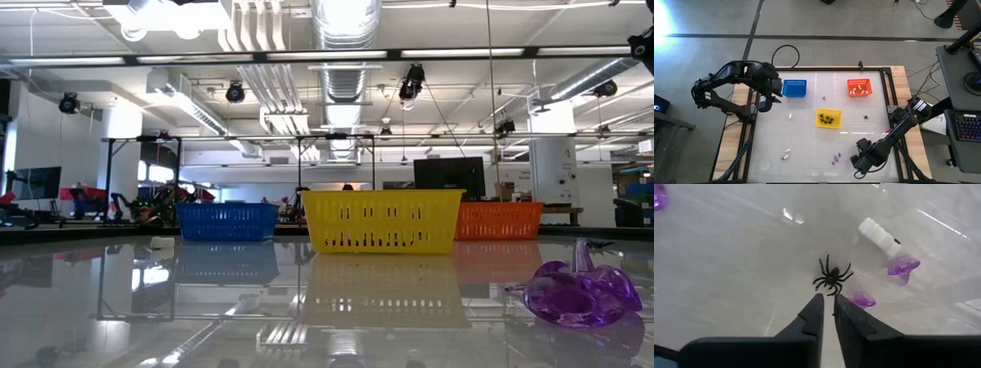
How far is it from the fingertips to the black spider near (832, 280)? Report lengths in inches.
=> 1.2in
